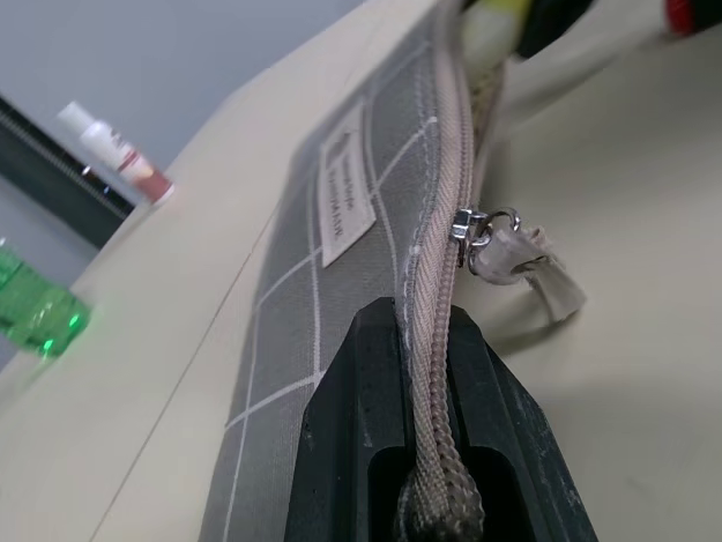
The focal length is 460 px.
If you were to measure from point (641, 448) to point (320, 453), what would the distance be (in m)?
0.069

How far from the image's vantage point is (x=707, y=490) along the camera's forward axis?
80 mm

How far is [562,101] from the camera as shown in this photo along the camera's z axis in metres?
0.189

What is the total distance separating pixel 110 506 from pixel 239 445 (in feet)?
0.333

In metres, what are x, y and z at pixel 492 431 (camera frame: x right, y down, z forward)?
(0.017, 0.021, 0.060)

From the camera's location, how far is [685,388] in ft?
0.305

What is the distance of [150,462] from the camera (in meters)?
0.211

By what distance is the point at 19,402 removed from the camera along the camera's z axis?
1.276 feet

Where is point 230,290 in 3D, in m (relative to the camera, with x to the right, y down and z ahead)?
(-0.079, 0.012, 0.279)

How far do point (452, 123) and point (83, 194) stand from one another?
2.988 feet

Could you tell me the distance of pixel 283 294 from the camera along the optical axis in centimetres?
16.5

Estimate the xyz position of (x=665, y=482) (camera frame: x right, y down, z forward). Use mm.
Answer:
(57, 40, 84)

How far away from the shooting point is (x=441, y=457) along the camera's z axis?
61mm

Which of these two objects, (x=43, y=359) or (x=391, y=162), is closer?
(x=391, y=162)

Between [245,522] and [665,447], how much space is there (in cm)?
10.8

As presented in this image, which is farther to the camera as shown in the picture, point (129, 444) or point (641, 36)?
point (129, 444)

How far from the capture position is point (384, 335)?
75 mm

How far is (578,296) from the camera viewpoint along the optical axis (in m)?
0.118

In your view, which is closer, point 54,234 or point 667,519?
point 667,519

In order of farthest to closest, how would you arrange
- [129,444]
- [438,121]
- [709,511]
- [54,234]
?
[54,234], [129,444], [438,121], [709,511]

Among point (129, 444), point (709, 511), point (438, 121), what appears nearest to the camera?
point (709, 511)

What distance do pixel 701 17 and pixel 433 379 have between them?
0.183 metres

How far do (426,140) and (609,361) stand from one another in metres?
0.068
